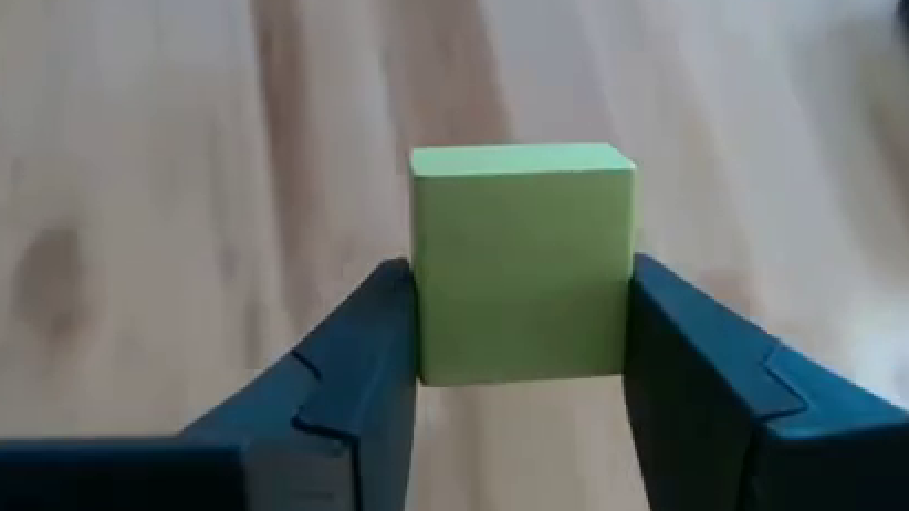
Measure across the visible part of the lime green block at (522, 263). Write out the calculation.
True size ~ 2.9 cm
Edge pixels: (414, 266), (631, 260)
Size in pixels = sqrt((631 - 414)**2 + (266 - 260)**2) = 217 px
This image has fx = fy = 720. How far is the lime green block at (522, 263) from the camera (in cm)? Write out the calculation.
Depth = focal length * true size / size in pixels = 720 * 2.9 / 217 = 9.6 cm
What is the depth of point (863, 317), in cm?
28.3
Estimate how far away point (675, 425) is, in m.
0.078
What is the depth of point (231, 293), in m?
0.217
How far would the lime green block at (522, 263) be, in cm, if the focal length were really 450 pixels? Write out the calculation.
Depth = focal length * true size / size in pixels = 450 * 2.9 / 217 = 6.0 cm
